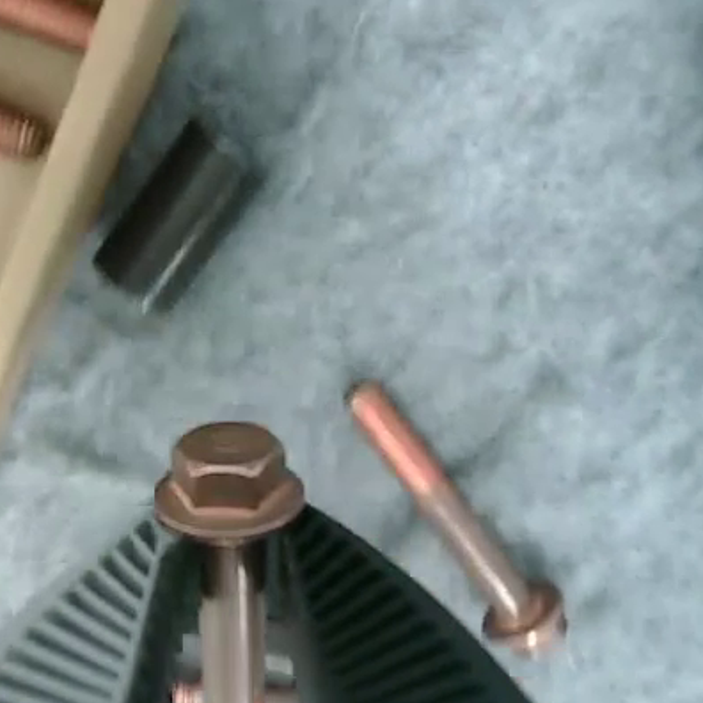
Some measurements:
The spare sleeve sits 15.0 centimeters from the camera.
The estimated depth of the loose bolt from the camera is 18.4 centimeters.
The true length of the spare sleeve, not its pixel size, is 3.5 centimeters.
The actual distance between the loose bolt located at (x=439, y=508) and the spare sleeve located at (x=171, y=219) is close to 8.7 centimeters.
